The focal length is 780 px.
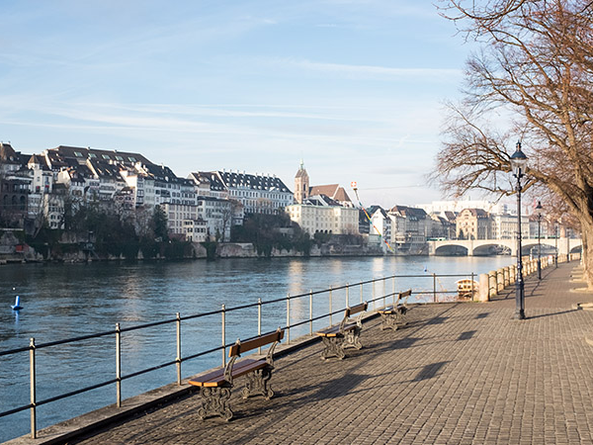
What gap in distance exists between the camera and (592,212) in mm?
32517

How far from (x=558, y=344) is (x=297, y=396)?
25.7ft

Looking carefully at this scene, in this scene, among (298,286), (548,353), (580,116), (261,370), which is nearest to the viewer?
(261,370)

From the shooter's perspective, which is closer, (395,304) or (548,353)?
(548,353)

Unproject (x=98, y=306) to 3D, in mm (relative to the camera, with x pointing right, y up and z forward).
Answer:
(-11782, -4967, 45796)

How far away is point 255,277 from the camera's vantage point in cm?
7937

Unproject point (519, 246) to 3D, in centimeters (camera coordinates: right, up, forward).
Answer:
(763, -83, 2676)

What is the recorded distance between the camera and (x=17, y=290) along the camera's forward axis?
187 feet

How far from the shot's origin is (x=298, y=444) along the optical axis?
8365mm

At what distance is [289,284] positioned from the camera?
225 feet

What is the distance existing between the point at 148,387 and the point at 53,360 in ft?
21.4

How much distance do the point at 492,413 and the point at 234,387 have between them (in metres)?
4.02

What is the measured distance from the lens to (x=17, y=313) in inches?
1599

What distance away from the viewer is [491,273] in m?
33.7

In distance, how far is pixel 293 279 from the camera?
77031 millimetres

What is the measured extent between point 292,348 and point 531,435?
25.3 feet

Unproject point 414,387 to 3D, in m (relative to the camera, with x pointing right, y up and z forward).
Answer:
(1.78, -2.48, 11.72)

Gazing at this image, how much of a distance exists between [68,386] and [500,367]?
1204 centimetres

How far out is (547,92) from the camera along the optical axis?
1016 inches

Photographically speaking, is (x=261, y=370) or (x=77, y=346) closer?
(x=261, y=370)

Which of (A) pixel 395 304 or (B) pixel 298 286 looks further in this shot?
(B) pixel 298 286

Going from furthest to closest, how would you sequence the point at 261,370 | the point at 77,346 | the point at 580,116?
the point at 77,346 > the point at 580,116 > the point at 261,370

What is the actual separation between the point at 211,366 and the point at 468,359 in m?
10.1
